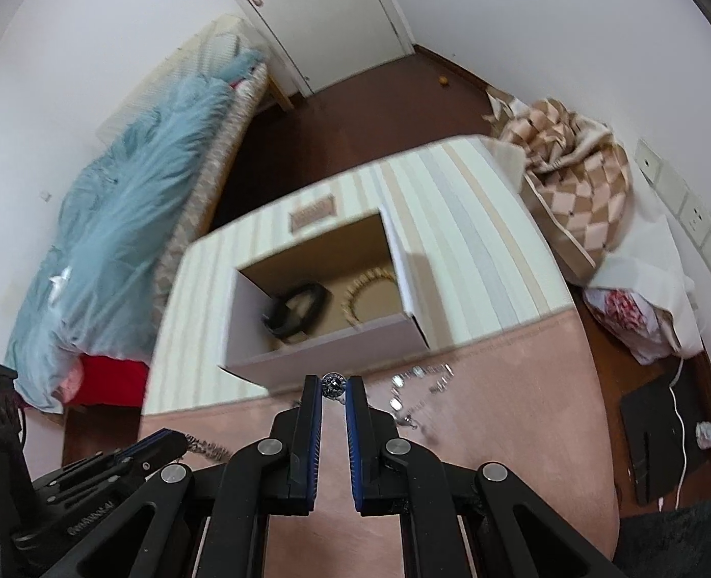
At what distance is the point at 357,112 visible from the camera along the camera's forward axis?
158.3 cm

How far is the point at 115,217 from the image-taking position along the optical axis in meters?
0.537

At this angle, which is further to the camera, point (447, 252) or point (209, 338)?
point (209, 338)

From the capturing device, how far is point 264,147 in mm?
1834

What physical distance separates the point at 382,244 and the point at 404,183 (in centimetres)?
13.0

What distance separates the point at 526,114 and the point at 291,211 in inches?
24.54

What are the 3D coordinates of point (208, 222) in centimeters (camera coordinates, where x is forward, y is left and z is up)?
(82.0, 41.7, 19.6)

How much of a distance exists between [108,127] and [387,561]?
301.5 centimetres

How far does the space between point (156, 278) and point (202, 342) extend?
28.1 cm

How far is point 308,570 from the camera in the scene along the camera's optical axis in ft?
0.634

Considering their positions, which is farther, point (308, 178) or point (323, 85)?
point (323, 85)

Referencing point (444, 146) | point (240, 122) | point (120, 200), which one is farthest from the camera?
point (240, 122)

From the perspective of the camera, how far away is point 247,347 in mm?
306

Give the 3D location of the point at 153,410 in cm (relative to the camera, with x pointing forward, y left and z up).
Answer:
(37.3, 30.0, -18.0)

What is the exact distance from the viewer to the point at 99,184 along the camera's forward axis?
1.399 metres

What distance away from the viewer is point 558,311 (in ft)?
0.784

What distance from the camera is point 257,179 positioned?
159.5 centimetres

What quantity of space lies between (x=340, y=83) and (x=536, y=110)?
1.874m

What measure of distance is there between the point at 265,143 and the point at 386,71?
39.49 inches

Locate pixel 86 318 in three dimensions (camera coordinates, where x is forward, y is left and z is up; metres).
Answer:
(0.417, 0.488, -0.047)

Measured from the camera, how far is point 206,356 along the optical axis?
383 millimetres

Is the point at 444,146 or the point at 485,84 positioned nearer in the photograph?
the point at 444,146

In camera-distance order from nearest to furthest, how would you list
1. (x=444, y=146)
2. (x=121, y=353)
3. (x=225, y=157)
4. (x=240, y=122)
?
(x=444, y=146)
(x=121, y=353)
(x=225, y=157)
(x=240, y=122)
